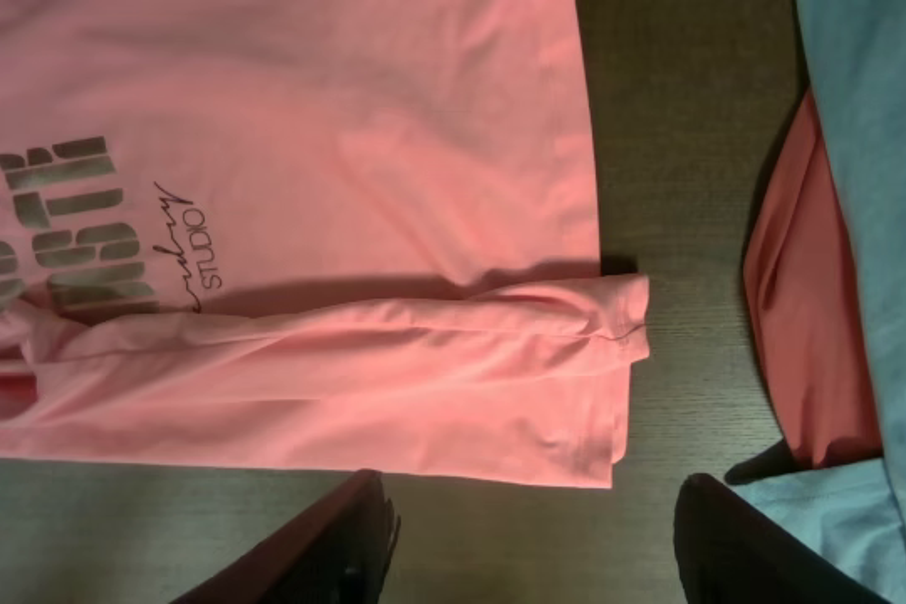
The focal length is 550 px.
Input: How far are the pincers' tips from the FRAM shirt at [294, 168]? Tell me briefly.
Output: The separation between the fingertips and the FRAM shirt at [294, 168] measures 24.3 cm.
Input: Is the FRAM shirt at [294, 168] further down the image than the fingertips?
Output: No.
